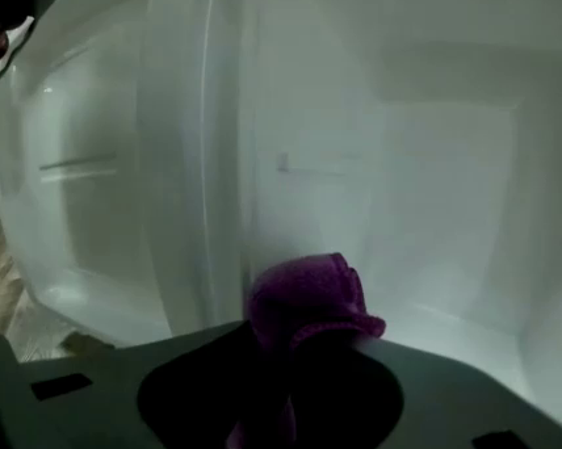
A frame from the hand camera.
Query: What's the depth of the spot at (x=152, y=345) in this frame?
1: 6.0 centimetres 2: 11.3 centimetres
Result: 1
Query: What's the depth of the spot at (x=388, y=369) in this frame?
1: 10.0 centimetres 2: 4.8 centimetres
Result: 2
Query: What's the depth of the spot at (x=267, y=328) in this frame?
1: 17.5 centimetres 2: 68.4 centimetres 3: 34.6 centimetres 4: 8.9 centimetres
Result: 4
Query: What's the depth of the spot at (x=372, y=345) in this frame?
1: 12.8 centimetres 2: 26.5 centimetres 3: 6.2 centimetres 4: 3.0 centimetres
Result: 3
Query: What distance is there between the spot at (x=372, y=345) and the spot at (x=388, y=369)?
1: 5.0 centimetres 2: 1.4 centimetres 3: 2.6 centimetres
Result: 2
